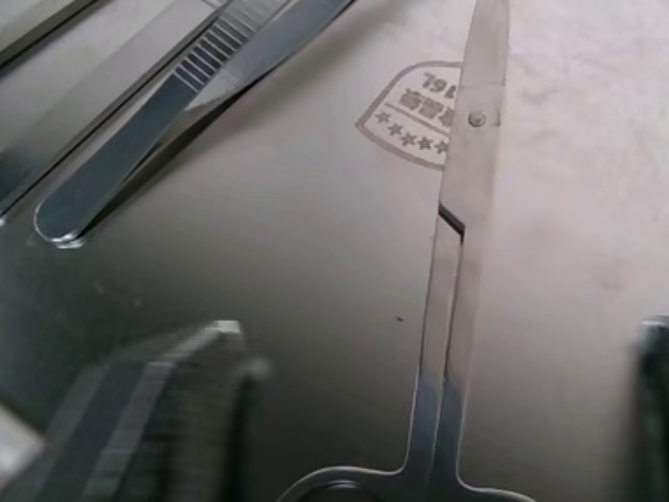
nearer of the spot at x=576, y=11 and the spot at x=597, y=483: spot at x=597, y=483
